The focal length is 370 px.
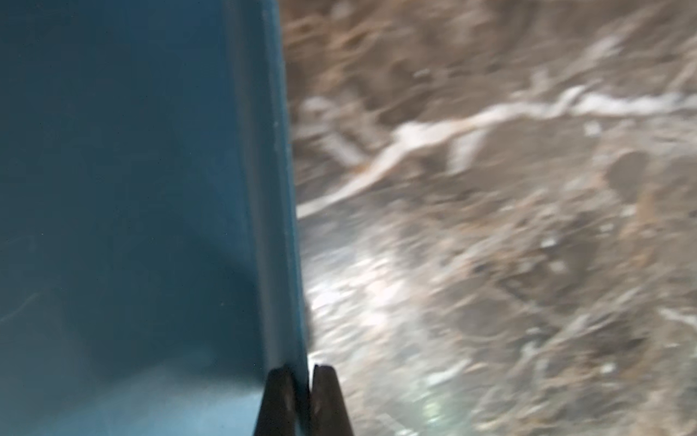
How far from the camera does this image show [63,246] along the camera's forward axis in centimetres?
7.1

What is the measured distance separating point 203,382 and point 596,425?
0.494ft

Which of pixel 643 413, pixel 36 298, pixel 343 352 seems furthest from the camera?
pixel 643 413

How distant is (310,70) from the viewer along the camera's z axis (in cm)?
7.9

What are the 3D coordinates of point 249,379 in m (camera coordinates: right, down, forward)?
(-0.028, 0.041, 0.102)

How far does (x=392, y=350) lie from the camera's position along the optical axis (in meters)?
0.115

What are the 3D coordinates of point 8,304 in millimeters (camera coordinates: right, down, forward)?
(-71, 17, 69)

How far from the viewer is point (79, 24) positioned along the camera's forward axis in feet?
0.201

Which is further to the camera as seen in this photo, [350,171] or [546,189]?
[546,189]

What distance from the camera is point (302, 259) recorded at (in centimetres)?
9.5

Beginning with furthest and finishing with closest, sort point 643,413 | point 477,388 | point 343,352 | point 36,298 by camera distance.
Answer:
1. point 643,413
2. point 477,388
3. point 343,352
4. point 36,298

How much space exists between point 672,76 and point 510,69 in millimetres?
55

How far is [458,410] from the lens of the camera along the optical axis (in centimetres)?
13.4

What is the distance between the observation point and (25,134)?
0.204 ft

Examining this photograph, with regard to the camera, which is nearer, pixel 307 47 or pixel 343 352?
pixel 307 47

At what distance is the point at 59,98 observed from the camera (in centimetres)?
6.3

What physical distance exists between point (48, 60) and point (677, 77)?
6.37 inches

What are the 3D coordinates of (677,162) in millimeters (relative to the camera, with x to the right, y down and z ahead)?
(101, -17, 128)

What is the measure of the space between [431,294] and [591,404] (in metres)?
0.090

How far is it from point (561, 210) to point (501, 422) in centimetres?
7.4

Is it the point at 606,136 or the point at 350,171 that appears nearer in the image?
the point at 350,171

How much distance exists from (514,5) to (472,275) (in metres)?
0.069

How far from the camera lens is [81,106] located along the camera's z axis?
65mm
